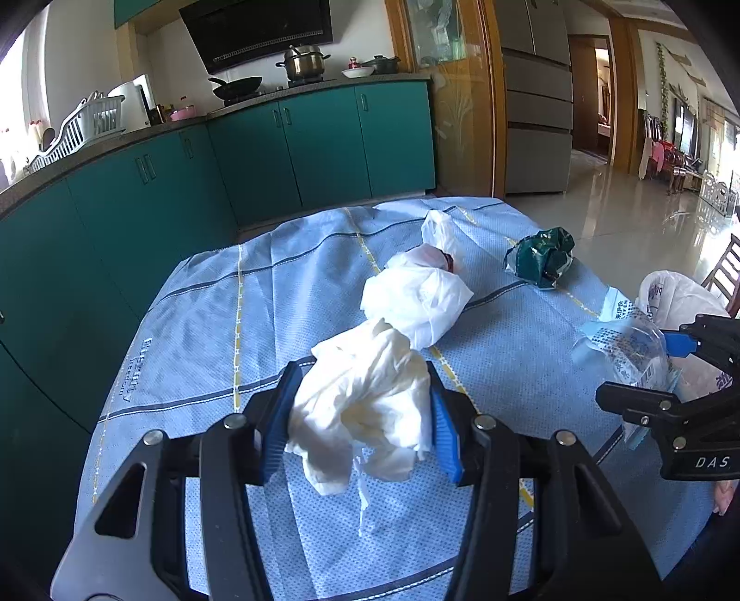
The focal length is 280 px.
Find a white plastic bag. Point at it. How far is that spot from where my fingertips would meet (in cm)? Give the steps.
Where the fingertips would meet: pixel (358, 371), depth ~ 13.1 cm
White plastic bag: pixel (417, 295), depth ~ 18.6 cm
Forward = object depth - fingertip depth = 18.6 - 13.1 = 5.5 cm
Right of the fingertips ~ 3.9 cm
Down from the fingertips ~ -3.6 cm
Total distance = sqrt(forward**2 + right**2 + down**2) = sqrt(5.5**2 + 3.9**2 + (-3.6)**2) = 7.6 cm
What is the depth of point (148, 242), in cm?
70.8
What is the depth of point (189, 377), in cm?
21.3
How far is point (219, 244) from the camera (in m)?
1.30
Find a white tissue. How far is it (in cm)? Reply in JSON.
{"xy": [366, 389], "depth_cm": 9.8}
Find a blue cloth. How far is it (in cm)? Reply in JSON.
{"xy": [301, 276], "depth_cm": 29.9}
